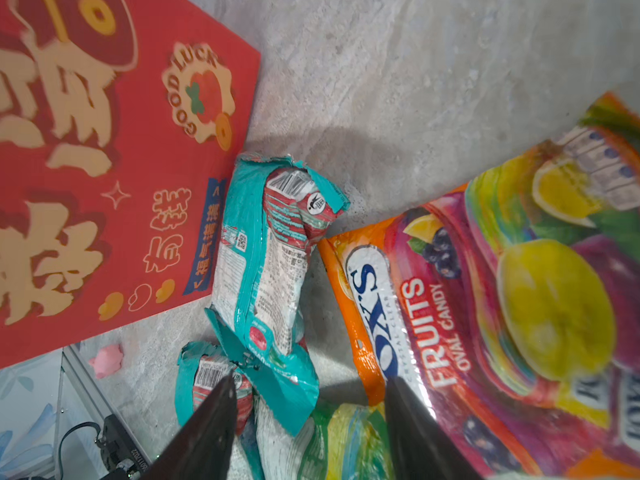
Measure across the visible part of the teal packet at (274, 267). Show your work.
True size: about 14.9 cm
Edges: (256, 388), (292, 160)
Apparent size = sqrt((292 - 256)^2 + (388 - 160)^2) = 231 px
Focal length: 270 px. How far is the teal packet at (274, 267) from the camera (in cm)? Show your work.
Depth = focal length * true size / apparent size = 270 * 14.9 / 231 = 17.4 cm
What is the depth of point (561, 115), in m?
0.130
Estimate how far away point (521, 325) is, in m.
0.105
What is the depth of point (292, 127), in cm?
21.8
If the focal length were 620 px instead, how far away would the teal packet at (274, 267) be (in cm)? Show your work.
Depth = focal length * true size / apparent size = 620 * 14.9 / 231 = 40.0 cm
